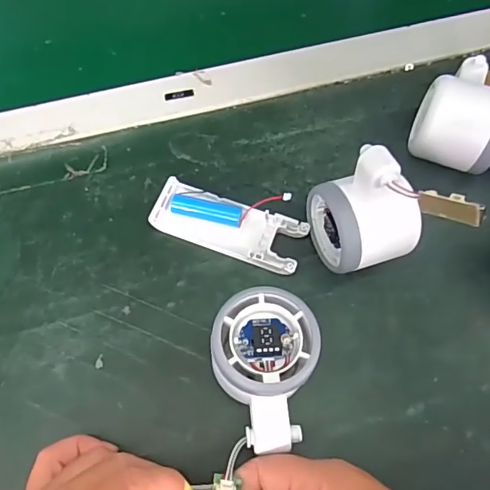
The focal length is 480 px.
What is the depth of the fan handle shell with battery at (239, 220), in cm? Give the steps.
Endpoints: (150, 213), (297, 264)
True size ≈ 11.0 cm
Size in the image = √((297 − 150)² + (264 − 213)²) = 156 px
Distance from the camera = focal length × true size / size in the image = 480 × 11.0 / 156 = 33.8 cm
